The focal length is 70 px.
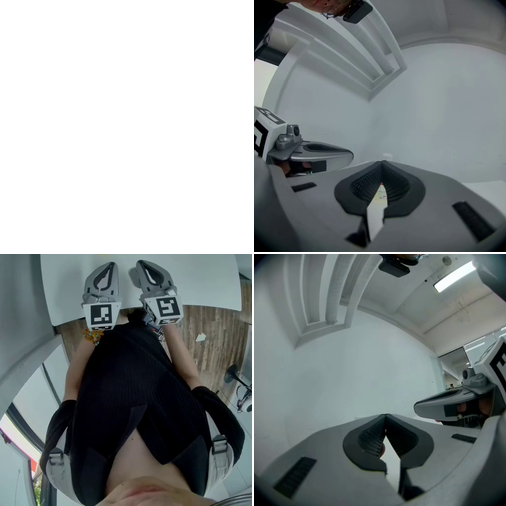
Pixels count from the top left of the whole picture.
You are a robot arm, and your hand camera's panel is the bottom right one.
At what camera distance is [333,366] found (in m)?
0.655

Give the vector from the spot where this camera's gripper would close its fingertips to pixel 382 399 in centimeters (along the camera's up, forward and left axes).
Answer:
(-15.9, 70.3, -1.2)

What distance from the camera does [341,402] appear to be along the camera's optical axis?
619 mm

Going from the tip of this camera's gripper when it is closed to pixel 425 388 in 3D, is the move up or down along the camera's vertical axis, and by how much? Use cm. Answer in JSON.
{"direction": "down", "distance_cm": 11.7}

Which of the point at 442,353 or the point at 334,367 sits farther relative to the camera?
the point at 442,353

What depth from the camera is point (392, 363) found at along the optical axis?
3.291 feet

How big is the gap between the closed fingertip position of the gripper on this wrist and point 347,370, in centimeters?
71.0

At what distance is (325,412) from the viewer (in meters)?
0.537

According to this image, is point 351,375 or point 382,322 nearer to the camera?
point 351,375

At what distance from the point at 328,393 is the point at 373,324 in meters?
1.152

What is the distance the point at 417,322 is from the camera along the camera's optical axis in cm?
210.6

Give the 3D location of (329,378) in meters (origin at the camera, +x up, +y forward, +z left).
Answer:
(0.010, 0.617, 0.467)

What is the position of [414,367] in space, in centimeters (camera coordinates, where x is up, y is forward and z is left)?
(22.9, 125.0, -62.7)

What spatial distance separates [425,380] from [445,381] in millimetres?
1452

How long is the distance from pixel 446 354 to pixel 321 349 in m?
3.207

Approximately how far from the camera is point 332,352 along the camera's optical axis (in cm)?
67.6

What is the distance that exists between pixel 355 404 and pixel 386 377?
0.467 m

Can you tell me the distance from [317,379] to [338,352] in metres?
0.335

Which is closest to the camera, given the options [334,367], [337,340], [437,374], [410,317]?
[334,367]

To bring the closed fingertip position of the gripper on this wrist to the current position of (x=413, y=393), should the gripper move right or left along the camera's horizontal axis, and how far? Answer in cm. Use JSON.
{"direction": "right", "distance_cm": 49.5}

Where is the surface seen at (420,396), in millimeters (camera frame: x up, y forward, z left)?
(-285, 1144, -689)

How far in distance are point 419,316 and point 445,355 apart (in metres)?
1.642

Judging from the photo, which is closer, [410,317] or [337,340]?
[337,340]

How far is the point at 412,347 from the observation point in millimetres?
1396

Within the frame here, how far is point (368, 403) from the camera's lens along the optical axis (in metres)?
0.729

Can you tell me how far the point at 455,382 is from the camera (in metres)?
3.526

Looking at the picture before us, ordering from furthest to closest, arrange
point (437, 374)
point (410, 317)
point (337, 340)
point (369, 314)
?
point (410, 317) → point (437, 374) → point (369, 314) → point (337, 340)
